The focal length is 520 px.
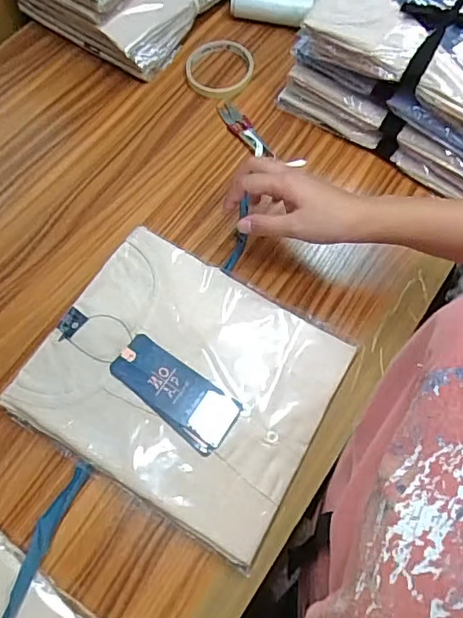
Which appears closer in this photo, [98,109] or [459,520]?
[459,520]

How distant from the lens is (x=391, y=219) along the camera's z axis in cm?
43.2

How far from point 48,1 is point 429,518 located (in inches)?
25.73

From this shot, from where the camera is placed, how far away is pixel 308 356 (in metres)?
0.493

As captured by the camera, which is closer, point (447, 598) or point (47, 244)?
point (447, 598)

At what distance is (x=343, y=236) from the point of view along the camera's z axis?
44.3 centimetres

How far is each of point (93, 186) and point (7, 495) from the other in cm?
31.8

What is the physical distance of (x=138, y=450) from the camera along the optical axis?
45.8 centimetres

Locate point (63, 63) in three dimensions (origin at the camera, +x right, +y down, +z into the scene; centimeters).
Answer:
(-20.8, -30.4, 61.8)

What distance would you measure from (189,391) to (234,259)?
14.9 centimetres

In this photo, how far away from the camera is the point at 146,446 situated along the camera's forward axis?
18.08 inches

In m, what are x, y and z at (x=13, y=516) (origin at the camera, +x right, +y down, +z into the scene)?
(-0.184, 0.173, 0.458)

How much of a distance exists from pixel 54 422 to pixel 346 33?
46.2 centimetres

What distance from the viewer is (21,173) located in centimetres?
57.1

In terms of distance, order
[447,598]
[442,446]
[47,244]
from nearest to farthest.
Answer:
1. [447,598]
2. [442,446]
3. [47,244]

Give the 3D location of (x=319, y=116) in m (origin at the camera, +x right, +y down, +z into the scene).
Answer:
(0.104, -0.229, 0.598)

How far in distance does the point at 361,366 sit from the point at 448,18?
35.4 cm

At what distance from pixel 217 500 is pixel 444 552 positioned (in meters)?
0.267

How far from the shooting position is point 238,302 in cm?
51.3

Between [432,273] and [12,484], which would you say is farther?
[432,273]

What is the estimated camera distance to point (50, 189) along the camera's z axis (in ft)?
1.856

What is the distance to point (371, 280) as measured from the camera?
1.799 ft

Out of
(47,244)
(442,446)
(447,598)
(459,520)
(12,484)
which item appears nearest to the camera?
(447,598)
